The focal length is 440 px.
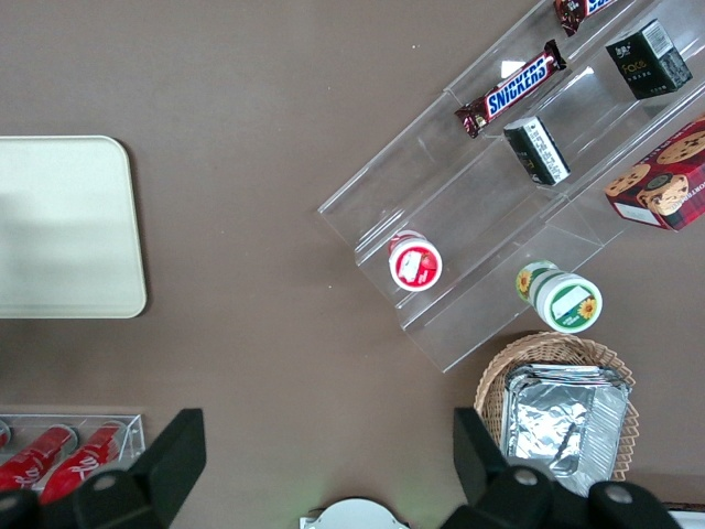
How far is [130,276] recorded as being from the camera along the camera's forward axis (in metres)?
0.630

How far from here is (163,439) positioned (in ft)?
0.393

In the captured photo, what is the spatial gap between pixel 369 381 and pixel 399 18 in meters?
0.501

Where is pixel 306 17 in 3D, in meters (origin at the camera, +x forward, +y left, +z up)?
(0.542, 0.065, 0.302)

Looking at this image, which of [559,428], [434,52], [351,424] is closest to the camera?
[434,52]

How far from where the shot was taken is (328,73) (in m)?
0.558

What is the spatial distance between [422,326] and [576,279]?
271 mm

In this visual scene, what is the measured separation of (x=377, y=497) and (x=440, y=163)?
1.775 feet

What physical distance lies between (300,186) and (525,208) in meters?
0.309

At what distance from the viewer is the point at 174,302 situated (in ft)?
2.109

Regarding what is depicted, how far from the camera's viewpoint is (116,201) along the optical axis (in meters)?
0.605

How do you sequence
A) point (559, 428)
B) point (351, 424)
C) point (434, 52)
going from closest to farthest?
point (434, 52) → point (559, 428) → point (351, 424)

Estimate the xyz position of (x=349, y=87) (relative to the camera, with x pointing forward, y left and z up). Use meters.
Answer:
(0.561, 0.012, 0.223)

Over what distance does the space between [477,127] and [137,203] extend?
460mm

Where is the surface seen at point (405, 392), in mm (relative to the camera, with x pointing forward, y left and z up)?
(672, -72, -203)

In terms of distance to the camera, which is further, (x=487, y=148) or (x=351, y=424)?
(x=351, y=424)

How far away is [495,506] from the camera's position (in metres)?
0.090

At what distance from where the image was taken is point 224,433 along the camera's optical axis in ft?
2.284

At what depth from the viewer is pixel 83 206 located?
0.609m

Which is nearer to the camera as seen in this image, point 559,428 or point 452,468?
point 559,428

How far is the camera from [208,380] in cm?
67.4

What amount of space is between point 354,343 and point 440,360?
0.128m

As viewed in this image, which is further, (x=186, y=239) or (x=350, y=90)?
(x=186, y=239)
